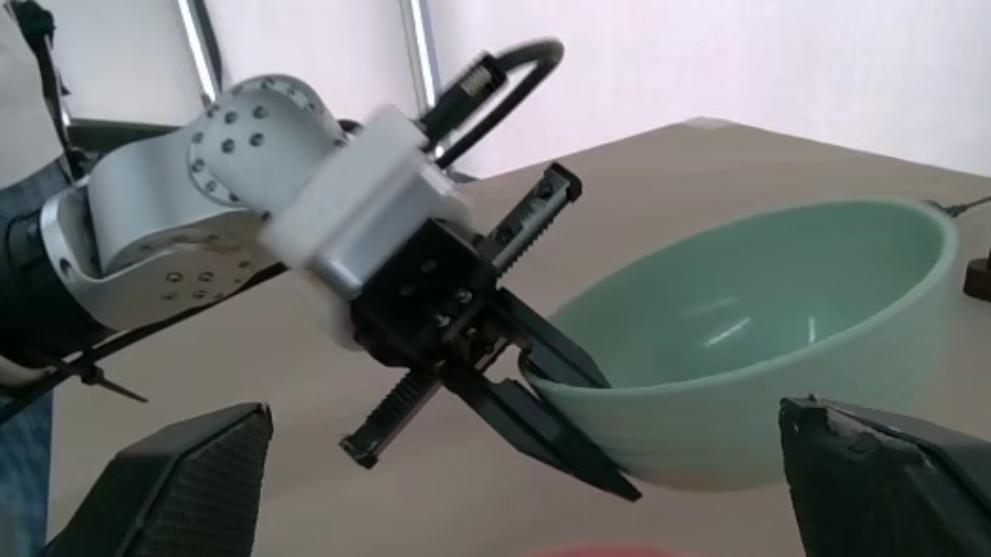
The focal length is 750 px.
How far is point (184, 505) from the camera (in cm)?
7.3
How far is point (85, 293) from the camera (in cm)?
27.9
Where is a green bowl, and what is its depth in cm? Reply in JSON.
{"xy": [869, 327], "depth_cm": 19.0}
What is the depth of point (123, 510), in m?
0.068
